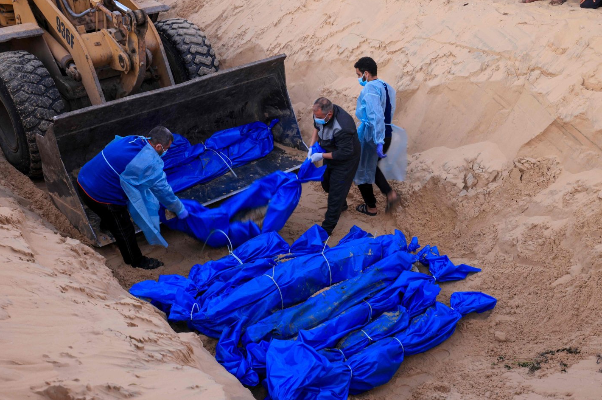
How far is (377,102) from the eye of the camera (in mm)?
5418

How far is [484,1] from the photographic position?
633cm

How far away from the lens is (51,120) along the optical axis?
5.74 m

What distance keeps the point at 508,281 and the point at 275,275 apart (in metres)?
1.97

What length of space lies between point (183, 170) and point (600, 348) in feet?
14.0

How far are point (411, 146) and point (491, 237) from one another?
157 cm

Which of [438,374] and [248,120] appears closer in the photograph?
[438,374]

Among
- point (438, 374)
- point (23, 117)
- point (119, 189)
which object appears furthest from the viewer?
point (23, 117)

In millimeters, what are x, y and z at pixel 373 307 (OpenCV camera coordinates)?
(564, 841, 4223)

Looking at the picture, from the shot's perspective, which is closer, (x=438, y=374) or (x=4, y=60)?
(x=438, y=374)

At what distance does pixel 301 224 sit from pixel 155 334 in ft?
8.77

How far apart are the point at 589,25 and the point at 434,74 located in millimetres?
1612

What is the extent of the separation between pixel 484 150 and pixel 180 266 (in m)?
3.26

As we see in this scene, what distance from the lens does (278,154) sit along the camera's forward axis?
20.7ft

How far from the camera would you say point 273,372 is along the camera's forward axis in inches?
142

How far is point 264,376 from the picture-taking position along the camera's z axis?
3854mm

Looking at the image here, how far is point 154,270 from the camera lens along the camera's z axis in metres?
5.08

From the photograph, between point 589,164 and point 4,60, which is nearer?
point 589,164

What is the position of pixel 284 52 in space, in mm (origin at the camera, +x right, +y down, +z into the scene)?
(-247, -2145, 7881)

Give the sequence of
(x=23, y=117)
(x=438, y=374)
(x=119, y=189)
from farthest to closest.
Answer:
(x=23, y=117) → (x=119, y=189) → (x=438, y=374)

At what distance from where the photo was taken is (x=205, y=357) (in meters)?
3.62

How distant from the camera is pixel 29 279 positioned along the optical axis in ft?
11.1

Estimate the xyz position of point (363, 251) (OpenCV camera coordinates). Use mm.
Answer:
(540, 443, 4643)
